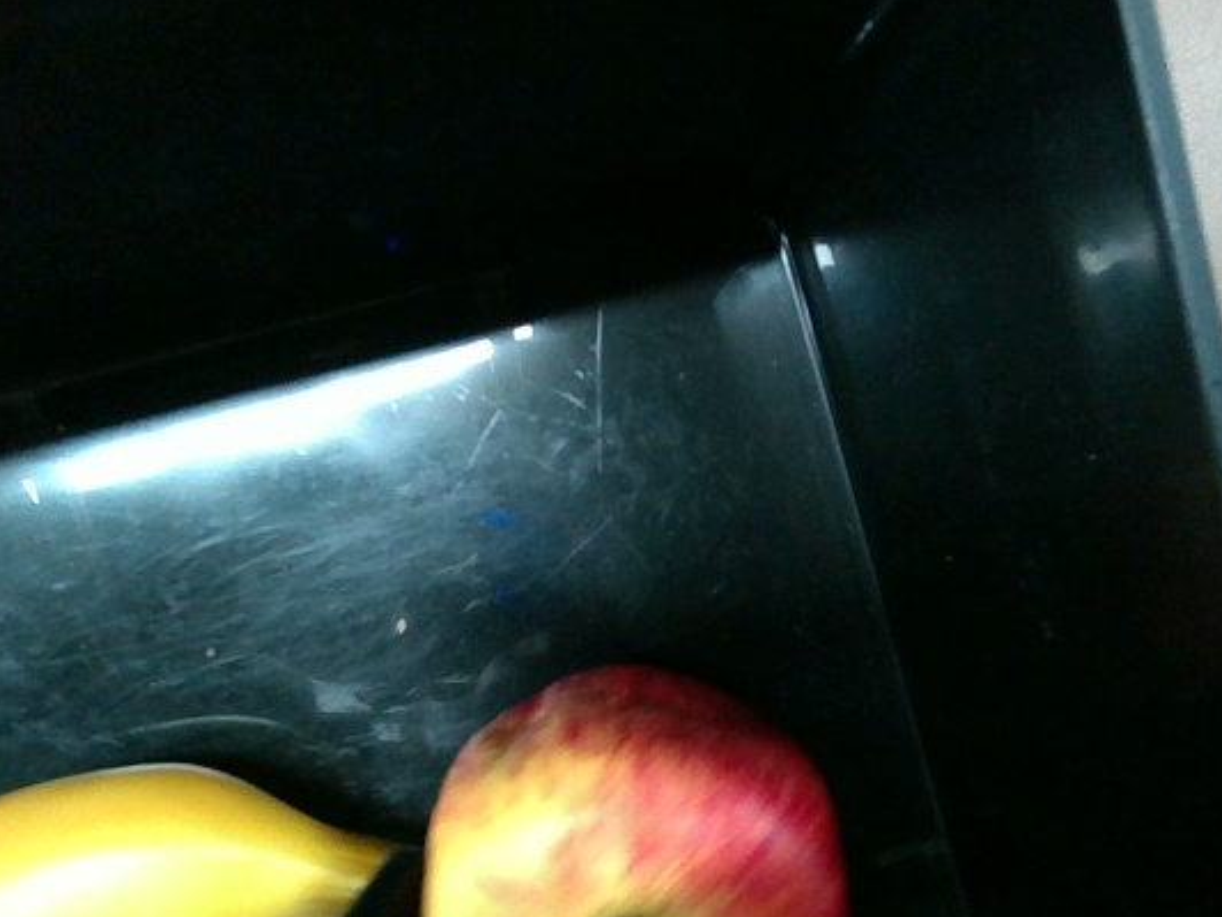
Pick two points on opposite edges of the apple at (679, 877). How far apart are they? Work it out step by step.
Physical size ≈ 6.0 cm
Edges: (426, 877), (846, 877)
Apparent size = 846 − 426 = 420 px
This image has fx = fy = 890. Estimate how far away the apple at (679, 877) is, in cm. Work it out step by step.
Distance from the camera = focal length × physical size / apparent size = 890 × 6.0 / 420 = 12.7 cm
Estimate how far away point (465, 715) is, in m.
0.18
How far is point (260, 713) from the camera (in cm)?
17.4
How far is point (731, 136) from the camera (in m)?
0.15
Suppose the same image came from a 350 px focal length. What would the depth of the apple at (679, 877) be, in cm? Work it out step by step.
Distance from the camera = focal length × physical size / apparent size = 350 × 6.0 / 420 = 5.0 cm
